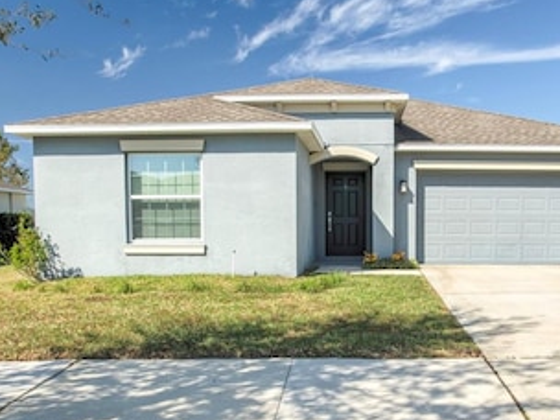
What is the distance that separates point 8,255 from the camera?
12128 mm

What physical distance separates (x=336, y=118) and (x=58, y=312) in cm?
864

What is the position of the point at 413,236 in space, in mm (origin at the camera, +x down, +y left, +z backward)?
(735, -3622, -13850)

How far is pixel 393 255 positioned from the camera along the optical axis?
13.6m

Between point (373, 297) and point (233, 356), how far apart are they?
3.75 meters

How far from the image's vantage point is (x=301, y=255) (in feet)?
38.1

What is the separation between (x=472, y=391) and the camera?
3980 mm

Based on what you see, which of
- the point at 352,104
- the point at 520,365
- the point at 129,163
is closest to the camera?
the point at 520,365

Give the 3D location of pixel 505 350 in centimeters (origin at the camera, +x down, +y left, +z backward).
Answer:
(146, -235, -513)

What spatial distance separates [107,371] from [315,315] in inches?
116

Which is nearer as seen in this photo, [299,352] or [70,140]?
[299,352]

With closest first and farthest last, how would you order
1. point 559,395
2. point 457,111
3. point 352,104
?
point 559,395 < point 352,104 < point 457,111

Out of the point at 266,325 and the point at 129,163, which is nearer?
the point at 266,325

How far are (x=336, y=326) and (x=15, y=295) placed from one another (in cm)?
601

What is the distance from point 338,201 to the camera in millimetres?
14961

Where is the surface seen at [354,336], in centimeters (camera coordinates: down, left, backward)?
(146, -88, -593)

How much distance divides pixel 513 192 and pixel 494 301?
6.63 m

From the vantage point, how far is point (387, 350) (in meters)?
5.26

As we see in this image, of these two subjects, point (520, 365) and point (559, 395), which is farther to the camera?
point (520, 365)

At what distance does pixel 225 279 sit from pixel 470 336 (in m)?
5.66

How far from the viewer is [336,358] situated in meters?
5.10

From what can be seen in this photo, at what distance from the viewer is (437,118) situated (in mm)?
16580

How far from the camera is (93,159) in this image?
11.8m
